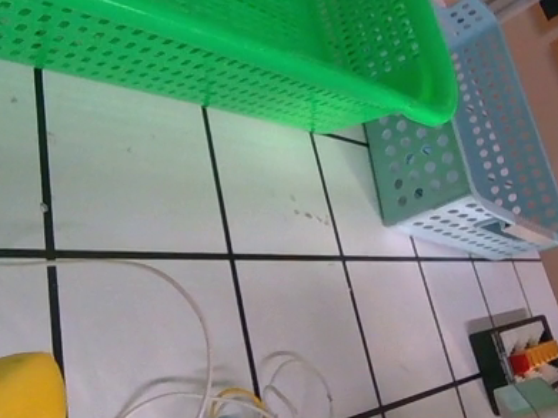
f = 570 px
From the lens, the point at <161, 167> is about 31 cm away.
The additional distance from the camera to the point at <507, 365>, beyond the point at <52, 10>, is 25 cm.
The actual distance between the point at <161, 167> and the point at <52, 10> is close to 11 cm.
The point at <86, 133> sits 28 cm from the camera.
Given the point at <64, 56> and the point at <374, 60>, the farther one from the lens is the point at <374, 60>.
The vector from the point at <507, 365> to the point at <86, 133> has a length of 37 cm.
Seen from the camera, the point at <20, 127> lies at a depth of 26 cm.
